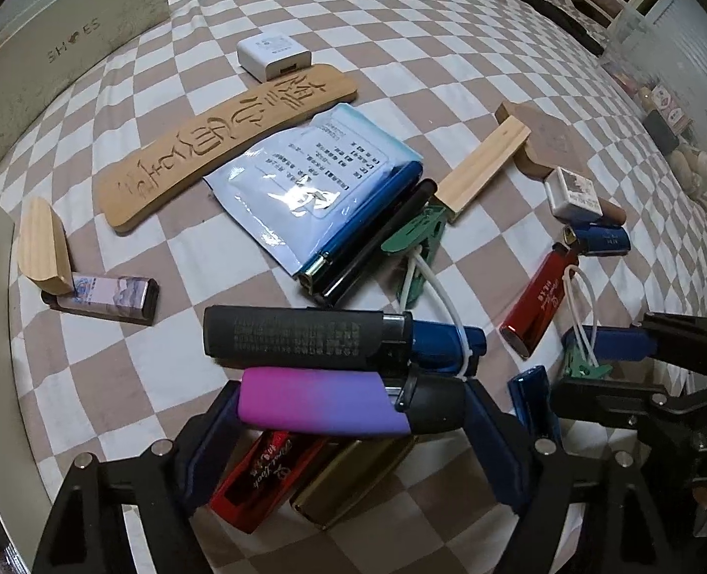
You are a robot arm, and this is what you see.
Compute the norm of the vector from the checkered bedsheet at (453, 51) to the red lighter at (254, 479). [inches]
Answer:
13.7
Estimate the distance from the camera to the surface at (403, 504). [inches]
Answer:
4.2
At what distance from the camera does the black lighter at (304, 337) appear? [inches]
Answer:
4.2
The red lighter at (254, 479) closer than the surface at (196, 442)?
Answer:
No
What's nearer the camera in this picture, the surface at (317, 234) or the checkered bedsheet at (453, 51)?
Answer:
surface at (317, 234)
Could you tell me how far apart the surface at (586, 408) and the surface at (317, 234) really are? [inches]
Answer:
5.3
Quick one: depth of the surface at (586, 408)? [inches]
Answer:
3.5
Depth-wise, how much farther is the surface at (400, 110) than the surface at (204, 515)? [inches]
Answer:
3.2
